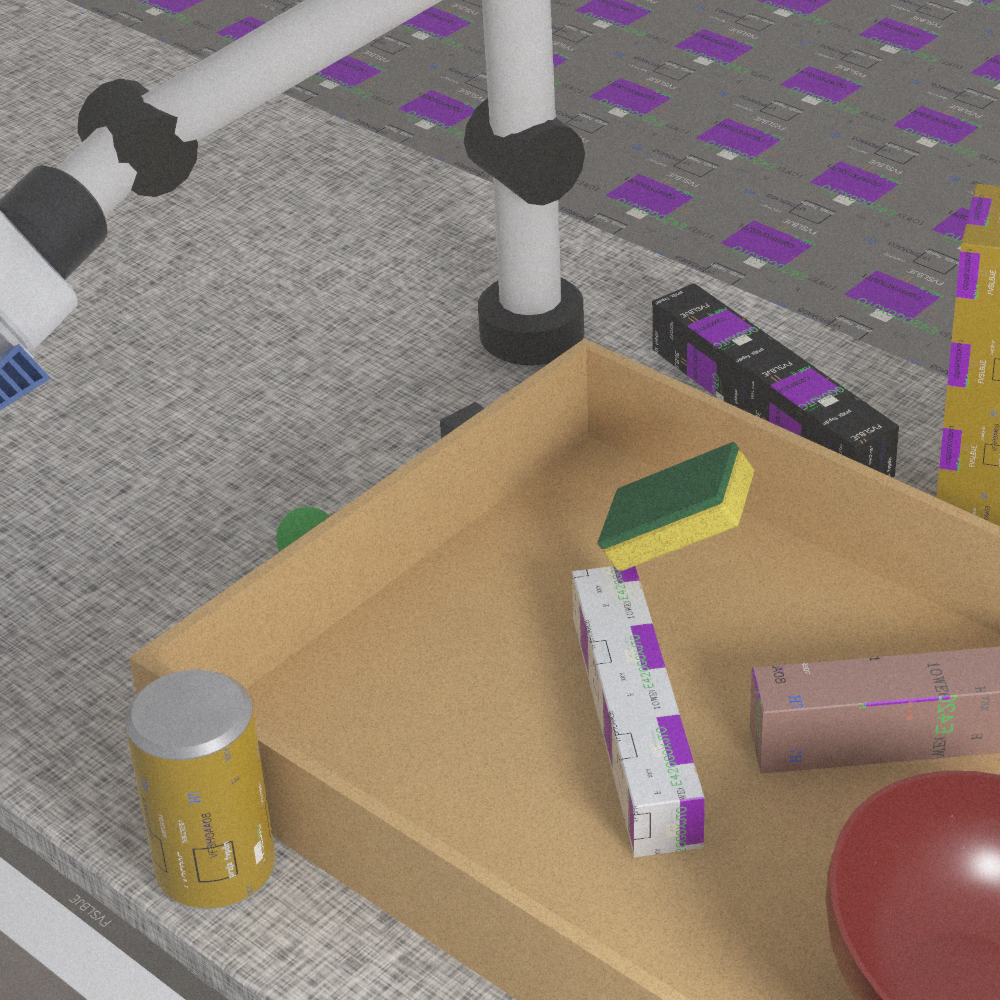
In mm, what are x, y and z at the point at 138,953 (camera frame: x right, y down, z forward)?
(-345, 433, 2168)

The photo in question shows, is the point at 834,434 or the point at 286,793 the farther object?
the point at 834,434

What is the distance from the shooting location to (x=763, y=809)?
4.143 ft

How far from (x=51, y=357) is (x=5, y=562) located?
0.759 ft

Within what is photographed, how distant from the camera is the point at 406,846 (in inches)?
45.97

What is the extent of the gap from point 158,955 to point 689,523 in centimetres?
103.3

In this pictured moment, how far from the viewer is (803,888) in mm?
1216

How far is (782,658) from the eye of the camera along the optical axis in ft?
4.457

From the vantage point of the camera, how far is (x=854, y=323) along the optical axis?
2944 millimetres

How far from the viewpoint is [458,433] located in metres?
1.428

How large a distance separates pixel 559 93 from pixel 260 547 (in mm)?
2113

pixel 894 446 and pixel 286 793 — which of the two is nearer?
pixel 286 793

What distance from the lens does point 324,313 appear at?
1677 millimetres

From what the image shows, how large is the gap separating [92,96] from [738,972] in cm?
71.9

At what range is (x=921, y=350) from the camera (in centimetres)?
289.0

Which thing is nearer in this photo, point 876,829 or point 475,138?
point 876,829

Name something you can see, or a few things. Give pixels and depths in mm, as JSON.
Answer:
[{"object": "can", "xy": [201, 788], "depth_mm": 1165}, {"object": "box", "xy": [637, 713], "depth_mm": 1270}]

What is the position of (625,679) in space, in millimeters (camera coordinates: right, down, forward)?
(71, 102, 1292)
